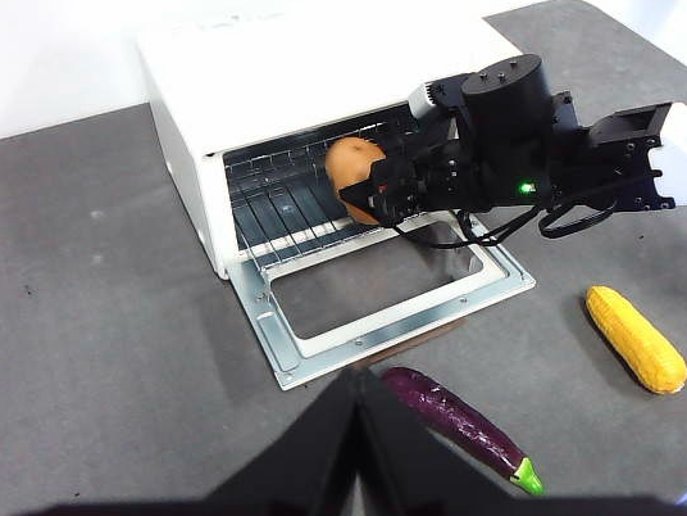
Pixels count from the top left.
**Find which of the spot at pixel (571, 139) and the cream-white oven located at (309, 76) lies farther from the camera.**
The cream-white oven located at (309, 76) is farther.

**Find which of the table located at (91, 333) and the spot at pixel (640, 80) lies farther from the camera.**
The spot at pixel (640, 80) is farther.

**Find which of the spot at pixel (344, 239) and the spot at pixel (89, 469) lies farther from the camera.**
The spot at pixel (344, 239) is farther.

